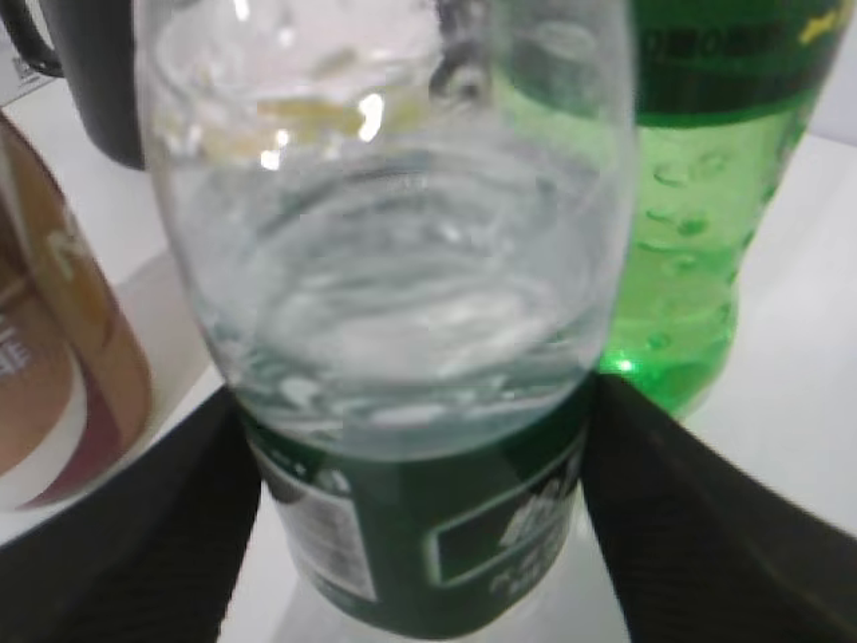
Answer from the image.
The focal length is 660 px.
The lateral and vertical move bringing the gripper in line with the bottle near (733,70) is 1.8 inches right and 2.5 inches up.
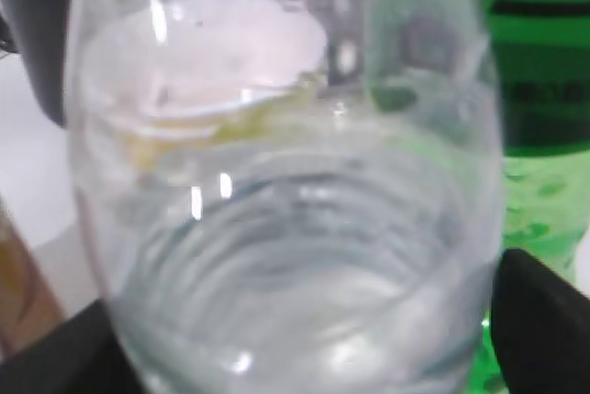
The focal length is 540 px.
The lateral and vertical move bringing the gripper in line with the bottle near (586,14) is 1.5 inches right and 2.4 inches up.
